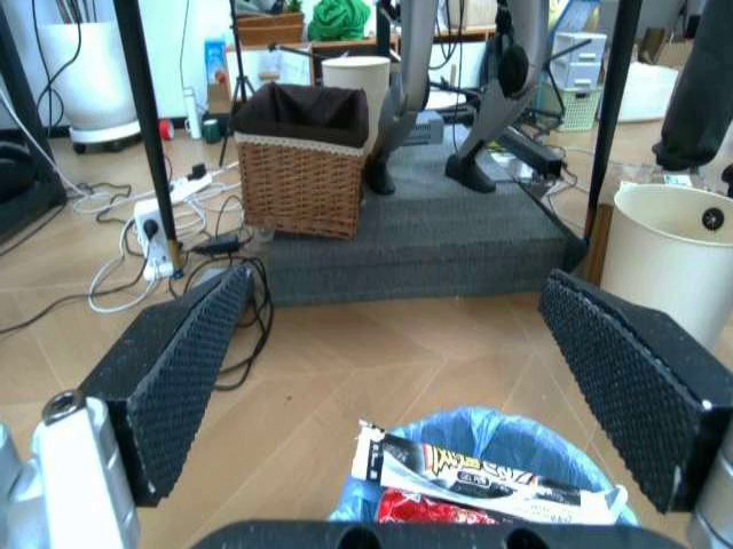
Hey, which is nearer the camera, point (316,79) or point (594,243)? Point (594,243) is closest.
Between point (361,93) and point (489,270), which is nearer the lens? It's point (489,270).
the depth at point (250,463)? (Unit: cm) The camera is 62.8cm from point (250,463).
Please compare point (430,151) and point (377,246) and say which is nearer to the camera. Point (377,246).
